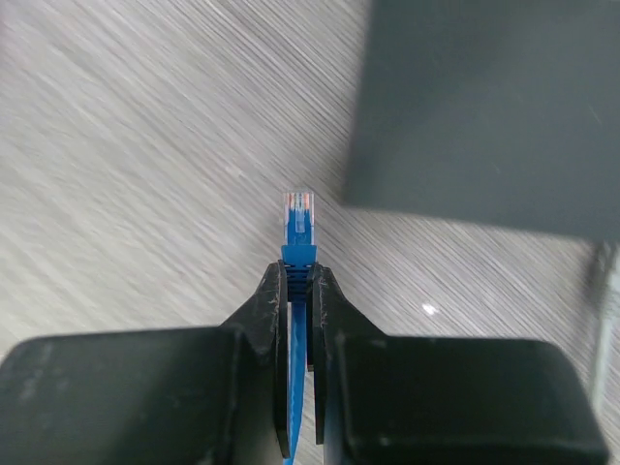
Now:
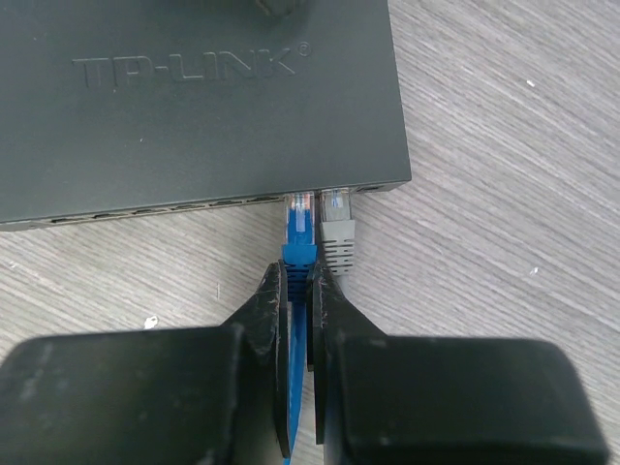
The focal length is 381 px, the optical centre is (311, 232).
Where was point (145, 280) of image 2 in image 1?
[434, 272]
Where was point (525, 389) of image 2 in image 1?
on the gripper
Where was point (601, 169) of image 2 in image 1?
out of view
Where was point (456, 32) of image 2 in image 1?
out of view
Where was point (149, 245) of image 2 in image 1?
[444, 244]
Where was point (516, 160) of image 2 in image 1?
out of view
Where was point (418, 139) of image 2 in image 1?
out of view
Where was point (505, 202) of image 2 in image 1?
out of view
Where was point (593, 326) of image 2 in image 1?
out of view
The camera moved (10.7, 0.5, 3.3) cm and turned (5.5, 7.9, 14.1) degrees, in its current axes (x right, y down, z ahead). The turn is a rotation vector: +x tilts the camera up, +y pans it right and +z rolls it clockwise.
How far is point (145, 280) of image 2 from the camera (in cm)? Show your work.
Same point in image 1: (434, 272)
Lens distortion: small
Corrected for the turn = (434, 272) rotated by (-5.5, -7.9, -14.1) degrees = (390, 283)
Parallax in x = 390 - 145 = 245 px
Pixels from centre = 390 - 311 = 79 px
Depth = (focal length · move right - pixels from centre · move ahead) / parallax = (381 · 10.7 - 79 · 3.3) / 245 = (4076.7 - 260.7) / 245 = 3816 / 245 = 15.6 cm
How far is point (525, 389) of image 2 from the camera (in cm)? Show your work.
Same point in image 1: it moves with the camera, so can't triangulate
Depth ≈ 3.1 cm
